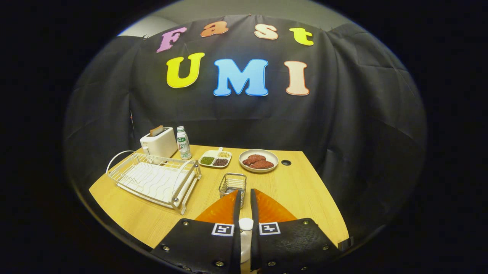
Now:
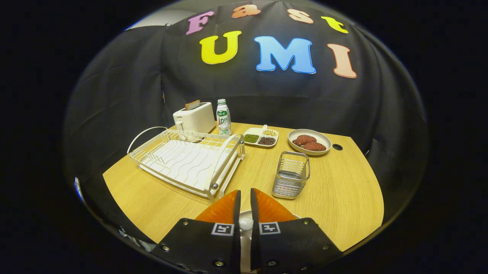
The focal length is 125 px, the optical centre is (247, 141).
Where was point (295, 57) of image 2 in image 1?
[250, 80]
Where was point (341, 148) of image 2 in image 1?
[289, 163]
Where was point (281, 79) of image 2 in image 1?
[235, 103]
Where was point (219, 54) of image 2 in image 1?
[182, 78]
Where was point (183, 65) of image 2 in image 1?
[151, 87]
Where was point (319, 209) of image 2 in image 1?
hidden
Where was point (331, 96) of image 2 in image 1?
[282, 115]
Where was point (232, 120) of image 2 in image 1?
[192, 143]
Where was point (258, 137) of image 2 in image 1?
[213, 159]
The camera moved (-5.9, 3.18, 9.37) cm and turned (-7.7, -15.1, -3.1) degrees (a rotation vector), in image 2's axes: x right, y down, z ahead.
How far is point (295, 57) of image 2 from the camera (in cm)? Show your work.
Match in image 1: (250, 80)
Lens distortion: too large to triangulate
Estimated depth ≈ 50.8 cm
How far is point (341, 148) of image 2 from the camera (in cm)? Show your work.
Match in image 1: (289, 163)
Lens distortion: too large to triangulate
Estimated depth ≈ 45.8 cm
